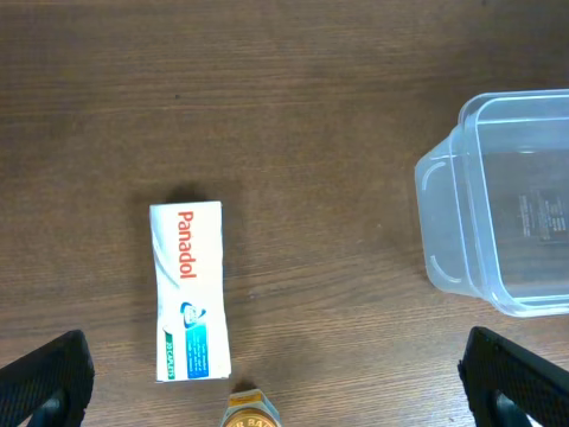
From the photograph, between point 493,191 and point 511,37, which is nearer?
point 493,191

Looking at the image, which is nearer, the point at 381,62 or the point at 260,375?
the point at 260,375

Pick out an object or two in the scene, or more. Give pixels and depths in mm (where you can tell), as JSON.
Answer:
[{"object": "small gold-lidded jar", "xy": [253, 413]}, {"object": "white Panadol box", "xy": [189, 291], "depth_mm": 261}]

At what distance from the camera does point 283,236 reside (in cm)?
30.7

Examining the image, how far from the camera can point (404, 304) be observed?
30.7 cm

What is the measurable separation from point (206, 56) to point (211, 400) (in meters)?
0.276

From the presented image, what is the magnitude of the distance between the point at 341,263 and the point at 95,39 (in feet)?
0.910

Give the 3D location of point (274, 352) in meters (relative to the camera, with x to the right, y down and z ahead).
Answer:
(-0.008, 0.106, 0.292)

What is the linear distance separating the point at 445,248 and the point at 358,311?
82 millimetres

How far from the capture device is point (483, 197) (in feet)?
0.740

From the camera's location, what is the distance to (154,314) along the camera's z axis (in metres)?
0.288

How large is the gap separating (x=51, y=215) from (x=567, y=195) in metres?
0.428

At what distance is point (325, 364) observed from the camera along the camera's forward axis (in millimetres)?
294

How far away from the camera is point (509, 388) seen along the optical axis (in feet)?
0.253

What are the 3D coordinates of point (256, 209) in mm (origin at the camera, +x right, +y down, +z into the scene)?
(-22, -3, 309)

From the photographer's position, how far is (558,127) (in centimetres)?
29.0

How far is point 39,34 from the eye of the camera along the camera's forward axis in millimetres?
316

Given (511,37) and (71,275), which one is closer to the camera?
(71,275)
